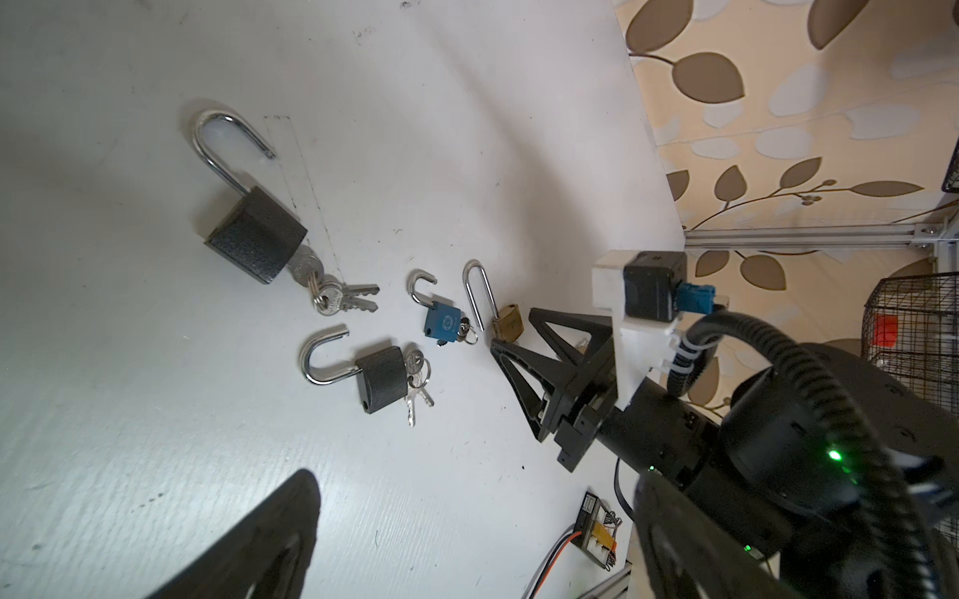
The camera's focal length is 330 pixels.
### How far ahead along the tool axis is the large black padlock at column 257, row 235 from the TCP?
8.6 centimeters

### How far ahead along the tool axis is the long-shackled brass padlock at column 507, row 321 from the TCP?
19.7 centimeters

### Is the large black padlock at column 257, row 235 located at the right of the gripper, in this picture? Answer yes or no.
no

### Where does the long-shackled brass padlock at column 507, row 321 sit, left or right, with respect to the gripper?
right

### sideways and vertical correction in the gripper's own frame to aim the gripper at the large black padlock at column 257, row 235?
9.8 centimeters to the left / 4.4 centimeters up

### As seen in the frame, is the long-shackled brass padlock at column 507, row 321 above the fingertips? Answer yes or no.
yes

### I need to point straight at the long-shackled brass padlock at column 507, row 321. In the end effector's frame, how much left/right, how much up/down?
2.9 centimeters to the right / 6.3 centimeters down

